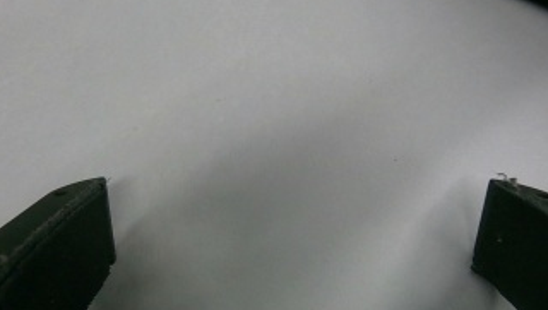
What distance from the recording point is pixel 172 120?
0.123 metres

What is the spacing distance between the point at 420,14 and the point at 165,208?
0.118 meters

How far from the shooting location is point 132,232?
0.350 ft

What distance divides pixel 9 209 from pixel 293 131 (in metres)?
0.091

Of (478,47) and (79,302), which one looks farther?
(478,47)

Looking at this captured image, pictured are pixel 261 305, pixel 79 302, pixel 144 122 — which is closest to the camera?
pixel 79 302

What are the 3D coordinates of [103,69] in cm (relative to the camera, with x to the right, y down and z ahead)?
(-6.1, -3.1, 13.2)

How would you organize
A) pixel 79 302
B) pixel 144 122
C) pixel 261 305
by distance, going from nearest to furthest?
pixel 79 302 < pixel 261 305 < pixel 144 122

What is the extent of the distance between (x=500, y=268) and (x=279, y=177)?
0.200 ft

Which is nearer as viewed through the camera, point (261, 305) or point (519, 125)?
point (261, 305)

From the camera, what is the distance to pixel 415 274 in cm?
10.4

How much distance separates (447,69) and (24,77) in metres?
0.151

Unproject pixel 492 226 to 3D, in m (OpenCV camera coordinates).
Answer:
(0.049, 0.016, 0.085)

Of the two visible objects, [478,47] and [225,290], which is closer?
[225,290]

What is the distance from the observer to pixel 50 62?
0.133m

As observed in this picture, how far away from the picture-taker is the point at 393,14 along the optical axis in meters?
0.146

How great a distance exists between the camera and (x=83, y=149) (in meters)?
0.118

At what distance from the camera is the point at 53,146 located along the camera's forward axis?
0.387ft

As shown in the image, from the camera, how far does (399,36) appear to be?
141mm

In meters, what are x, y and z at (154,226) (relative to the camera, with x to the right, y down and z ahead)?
(-0.035, 0.021, 0.108)

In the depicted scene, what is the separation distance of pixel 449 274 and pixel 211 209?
0.229 ft

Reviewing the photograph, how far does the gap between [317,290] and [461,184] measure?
5.6cm

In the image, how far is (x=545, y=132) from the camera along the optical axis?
0.408 ft
